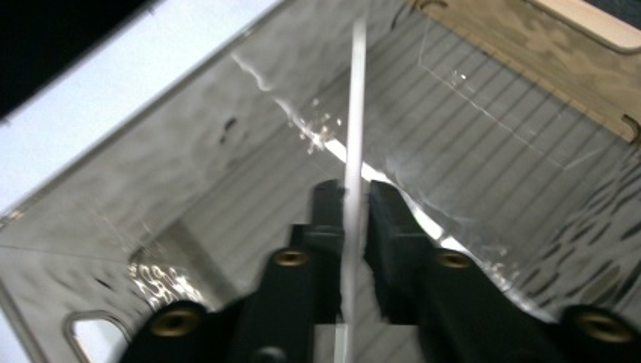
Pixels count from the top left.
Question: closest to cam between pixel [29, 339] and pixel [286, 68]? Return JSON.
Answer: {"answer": "pixel [29, 339]"}

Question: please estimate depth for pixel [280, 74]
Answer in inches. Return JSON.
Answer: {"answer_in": 6.6}

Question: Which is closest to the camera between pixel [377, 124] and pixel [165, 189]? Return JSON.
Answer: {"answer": "pixel [165, 189]"}

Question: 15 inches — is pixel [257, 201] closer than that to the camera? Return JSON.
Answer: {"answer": true}

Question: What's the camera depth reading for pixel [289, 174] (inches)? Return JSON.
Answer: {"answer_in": 7.4}

